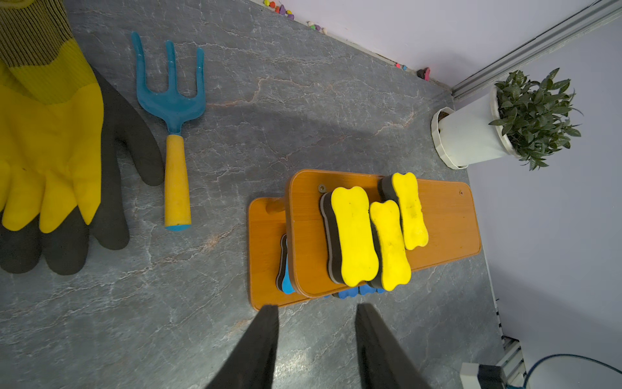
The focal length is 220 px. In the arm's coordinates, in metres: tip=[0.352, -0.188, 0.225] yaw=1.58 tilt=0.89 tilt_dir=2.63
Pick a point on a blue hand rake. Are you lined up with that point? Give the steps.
Blue hand rake: at (175, 135)
Where the gripper would land if lowered straight down: (225, 278)
Offset right in the image: about -0.073 m
Offset up in the image: about 0.151 m
Image right, in the arm's axes = (cos(yaw), sin(yaw)) = (cos(1.58), sin(1.58)) = (-0.009, 1.000)
Image up, in the arm's axes = (-sin(yaw), cos(yaw)) = (-1.000, -0.009)
Move = offset right * image right + offset up * image up = -0.073 * (-0.009, 1.000) + 0.151 * (-1.000, -0.009) = (-0.150, -0.074) m
Goal = tip + move = (0.352, -0.188) + (-0.150, -0.074) = (0.202, -0.262) m
Distance to move = sqrt((-0.150)^2 + (-0.074)^2) = 0.167 m
Lined up (within 0.02 m)? 0.167 >= 0.02, so no
